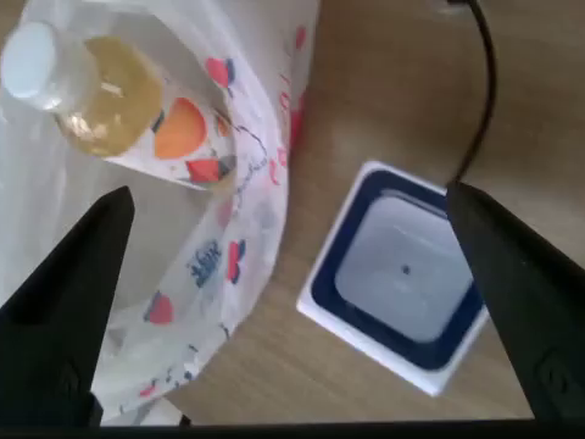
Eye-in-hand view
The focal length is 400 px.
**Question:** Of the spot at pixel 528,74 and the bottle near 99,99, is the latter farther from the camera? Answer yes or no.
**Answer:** No

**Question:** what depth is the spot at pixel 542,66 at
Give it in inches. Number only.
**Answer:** 10.6

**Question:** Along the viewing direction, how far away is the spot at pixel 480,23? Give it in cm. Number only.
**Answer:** 28.4

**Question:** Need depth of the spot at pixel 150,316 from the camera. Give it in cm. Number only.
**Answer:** 32.8

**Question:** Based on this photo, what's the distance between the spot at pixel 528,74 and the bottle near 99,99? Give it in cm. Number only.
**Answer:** 26.3

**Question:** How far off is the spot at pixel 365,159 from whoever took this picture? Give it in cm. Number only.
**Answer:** 29.8

